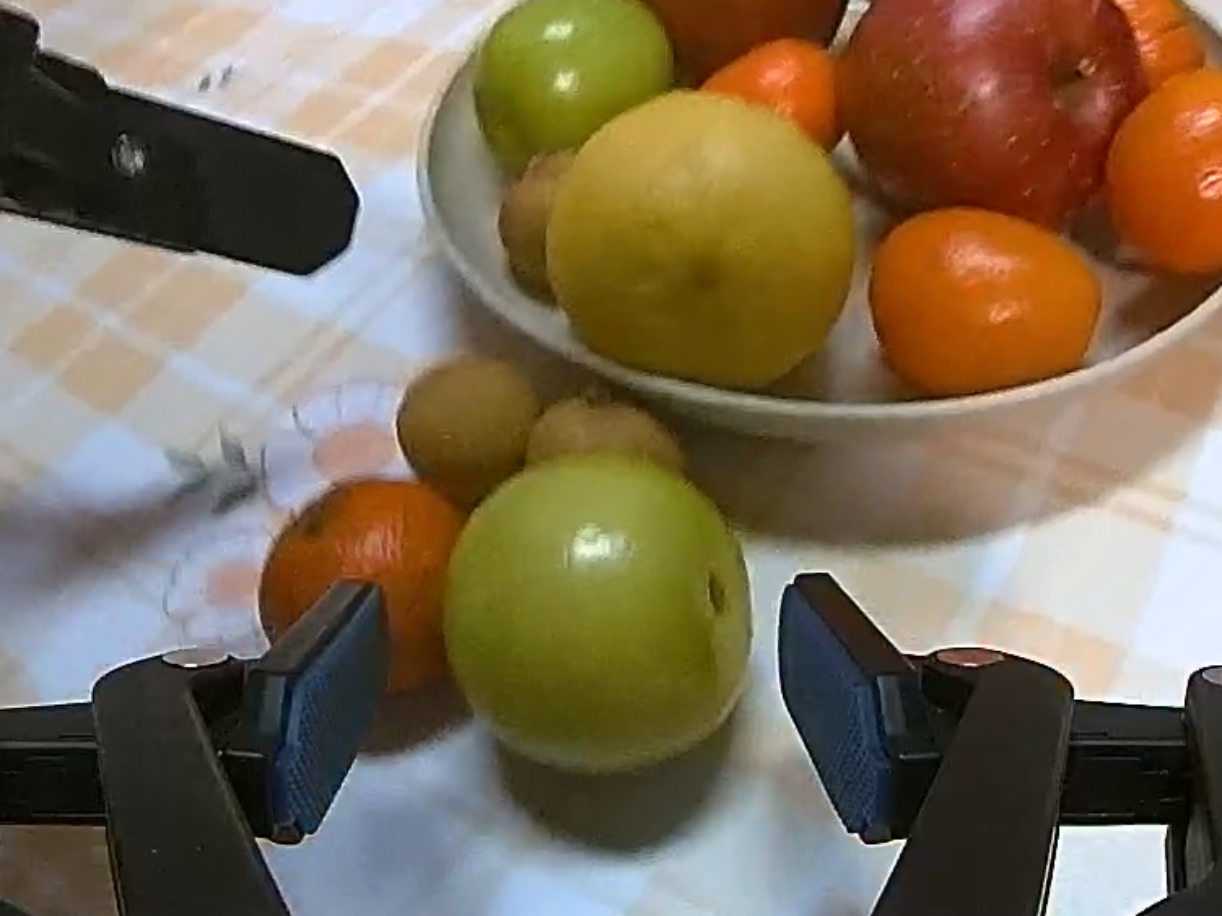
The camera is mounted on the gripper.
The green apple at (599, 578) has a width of 3.7 centimetres.
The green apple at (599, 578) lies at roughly 13.7 centimetres from the camera.
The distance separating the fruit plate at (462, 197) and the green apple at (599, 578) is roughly 14.9 centimetres.
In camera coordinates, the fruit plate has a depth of 27.2 centimetres.
